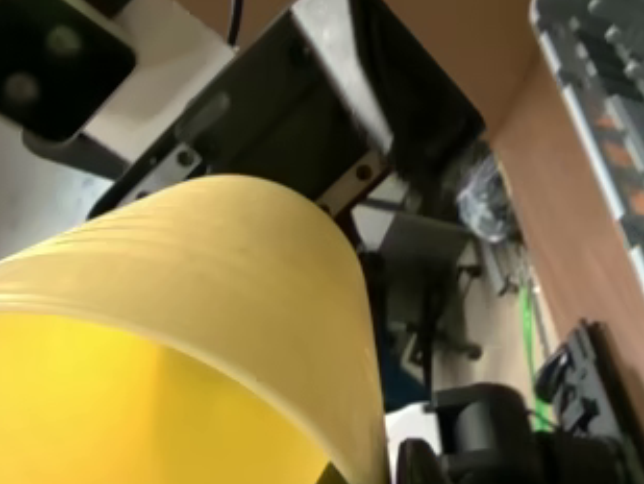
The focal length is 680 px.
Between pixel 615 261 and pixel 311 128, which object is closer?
pixel 311 128

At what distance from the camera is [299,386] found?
0.262 ft

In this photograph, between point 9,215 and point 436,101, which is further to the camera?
point 9,215

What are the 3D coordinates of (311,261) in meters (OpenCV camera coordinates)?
(-0.001, 0.003, 0.117)

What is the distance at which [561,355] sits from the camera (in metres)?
0.601

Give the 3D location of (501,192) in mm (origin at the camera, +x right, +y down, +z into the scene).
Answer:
(617, -168, 2267)

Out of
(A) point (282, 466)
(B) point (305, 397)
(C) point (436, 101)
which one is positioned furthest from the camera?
(C) point (436, 101)

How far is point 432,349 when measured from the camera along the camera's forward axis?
2.889 metres

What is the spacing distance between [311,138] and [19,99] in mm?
82

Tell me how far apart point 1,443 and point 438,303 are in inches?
111.36

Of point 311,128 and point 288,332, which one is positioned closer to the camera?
point 288,332

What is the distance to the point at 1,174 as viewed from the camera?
324.1 centimetres

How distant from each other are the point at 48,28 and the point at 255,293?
13.0 cm

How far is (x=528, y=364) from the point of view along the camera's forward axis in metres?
2.147

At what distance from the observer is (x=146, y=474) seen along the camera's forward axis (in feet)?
0.459

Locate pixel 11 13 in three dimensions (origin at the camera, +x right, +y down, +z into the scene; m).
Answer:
(-0.080, -0.060, 0.181)

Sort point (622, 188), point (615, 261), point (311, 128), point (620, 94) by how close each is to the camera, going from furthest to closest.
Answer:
point (615, 261) → point (620, 94) → point (622, 188) → point (311, 128)

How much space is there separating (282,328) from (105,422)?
6.8 cm

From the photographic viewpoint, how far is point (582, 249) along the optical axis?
0.646 metres

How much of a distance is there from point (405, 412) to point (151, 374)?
34.9 centimetres

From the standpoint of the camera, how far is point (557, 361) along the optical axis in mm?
604

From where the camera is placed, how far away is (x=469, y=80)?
33.63 inches
